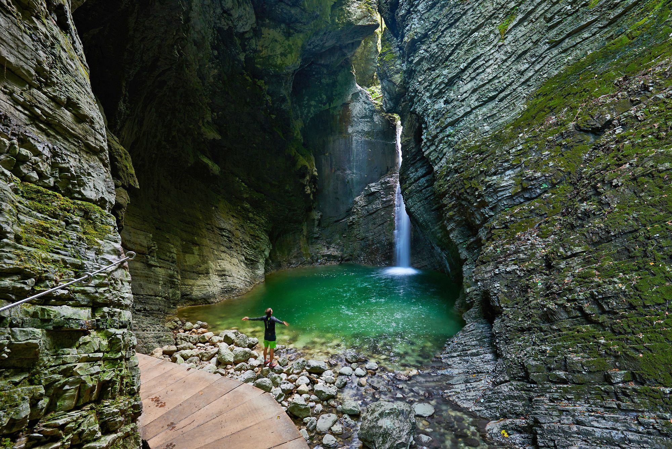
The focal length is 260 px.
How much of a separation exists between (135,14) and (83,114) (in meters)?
7.64

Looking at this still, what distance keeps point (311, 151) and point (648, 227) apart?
21248mm

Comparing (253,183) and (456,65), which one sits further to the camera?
(253,183)

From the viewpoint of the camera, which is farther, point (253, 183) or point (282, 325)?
point (253, 183)

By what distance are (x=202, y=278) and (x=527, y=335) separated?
11.8 meters

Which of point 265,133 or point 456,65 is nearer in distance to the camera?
point 456,65

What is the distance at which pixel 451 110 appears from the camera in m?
12.1

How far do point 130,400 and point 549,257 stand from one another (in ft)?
27.3

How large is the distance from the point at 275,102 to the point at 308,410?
54.9ft

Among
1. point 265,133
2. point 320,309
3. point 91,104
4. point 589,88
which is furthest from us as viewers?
point 265,133

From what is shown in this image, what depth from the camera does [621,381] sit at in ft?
13.5

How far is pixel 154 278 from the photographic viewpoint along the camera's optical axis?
9109 mm

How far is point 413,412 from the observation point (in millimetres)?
4734

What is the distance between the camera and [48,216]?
2506 mm

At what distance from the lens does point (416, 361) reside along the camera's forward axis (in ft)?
23.1

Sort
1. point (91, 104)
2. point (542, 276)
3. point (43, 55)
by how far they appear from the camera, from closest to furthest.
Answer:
point (43, 55) → point (91, 104) → point (542, 276)

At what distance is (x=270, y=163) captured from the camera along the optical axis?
59.0ft

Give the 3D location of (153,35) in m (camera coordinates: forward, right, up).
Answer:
(8.68, -5.99, 6.18)

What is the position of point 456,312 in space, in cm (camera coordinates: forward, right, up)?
(995, 452, -331)

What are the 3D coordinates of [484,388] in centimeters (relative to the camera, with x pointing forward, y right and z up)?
(554, 310, -342)

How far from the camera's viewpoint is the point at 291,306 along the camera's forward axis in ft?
39.6

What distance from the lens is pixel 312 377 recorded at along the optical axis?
6098 mm

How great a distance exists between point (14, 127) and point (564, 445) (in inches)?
301
